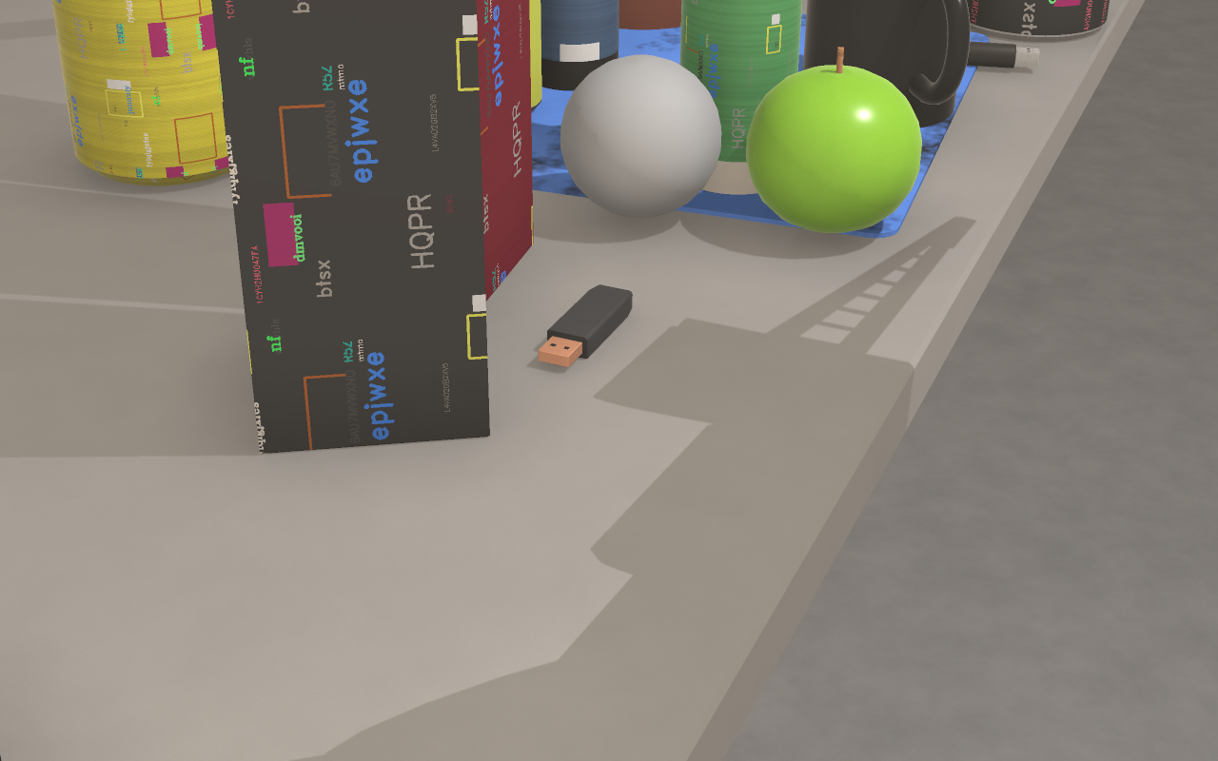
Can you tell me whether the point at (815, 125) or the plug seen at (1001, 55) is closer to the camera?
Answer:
The point at (815, 125).
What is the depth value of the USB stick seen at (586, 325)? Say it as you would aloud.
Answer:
Six hundred thirty-five millimetres.
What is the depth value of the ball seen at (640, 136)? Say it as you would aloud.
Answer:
Six hundred ninety-three millimetres.
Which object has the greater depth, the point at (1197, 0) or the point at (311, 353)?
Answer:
The point at (1197, 0).
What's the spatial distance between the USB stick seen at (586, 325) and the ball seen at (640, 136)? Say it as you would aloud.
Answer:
Ninety-eight millimetres.
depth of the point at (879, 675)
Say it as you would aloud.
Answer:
One thousand six hundred forty-two millimetres.
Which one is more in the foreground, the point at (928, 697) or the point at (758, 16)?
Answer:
The point at (758, 16).
